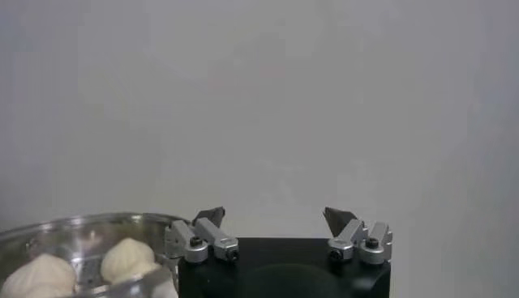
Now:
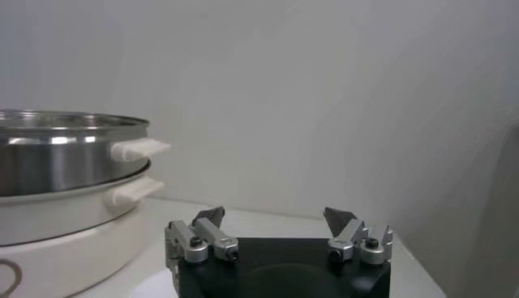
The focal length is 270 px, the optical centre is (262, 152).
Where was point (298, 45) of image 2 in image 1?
[362, 115]
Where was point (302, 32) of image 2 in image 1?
[365, 101]
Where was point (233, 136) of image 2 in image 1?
[292, 222]
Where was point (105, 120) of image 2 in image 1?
[151, 218]
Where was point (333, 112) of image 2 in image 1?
[415, 191]
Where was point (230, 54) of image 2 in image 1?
[283, 131]
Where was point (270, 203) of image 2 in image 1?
out of view
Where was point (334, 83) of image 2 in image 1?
[413, 156]
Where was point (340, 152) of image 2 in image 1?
[430, 242]
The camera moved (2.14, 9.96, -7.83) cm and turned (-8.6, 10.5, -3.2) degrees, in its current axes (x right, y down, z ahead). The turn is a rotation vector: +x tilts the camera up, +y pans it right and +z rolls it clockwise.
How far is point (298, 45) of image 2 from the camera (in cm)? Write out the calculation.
Same point in image 1: (362, 115)
Lens distortion: small
With the camera's turn undone = (362, 115) rotated by (8.6, -10.5, 3.2) degrees = (314, 80)
Disparity in y = 80 - 45 = 35 px
Pixels from centre = 80 - 152 = -72 px
Depth = (focal length × move down - pixels from centre × move ahead) / disparity = (270 × 9.96 - (-72) × (-7.83)) / 35 = (2689.2 - 563.76) / 35 = 2125.44 / 35 = 60.7 cm
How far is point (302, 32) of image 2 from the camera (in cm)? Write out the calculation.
Same point in image 1: (365, 101)
Lens distortion: small
With the camera's turn undone = (365, 101) rotated by (8.6, -10.5, 3.2) degrees = (318, 66)
Disparity in y = 66 - 32 = 34 px
Pixels from centre = 66 - 152 = -86 px
Depth = (focal length × move down - pixels from centre × move ahead) / disparity = (270 × 9.96 - (-86) × (-7.83)) / 34 = (2689.2 - 673.38) / 34 = 2015.82 / 34 = 59.3 cm
